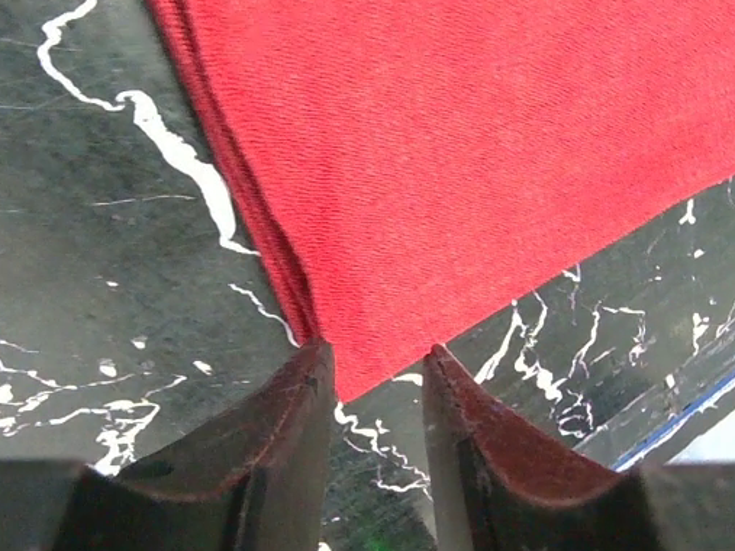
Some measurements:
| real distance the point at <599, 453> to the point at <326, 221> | 29.8cm. |
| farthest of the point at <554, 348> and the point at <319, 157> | The point at <554, 348>. |
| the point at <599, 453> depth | 39.5cm. |
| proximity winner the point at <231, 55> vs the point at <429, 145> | The point at <231, 55>. |
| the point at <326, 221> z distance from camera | 17.9cm. |
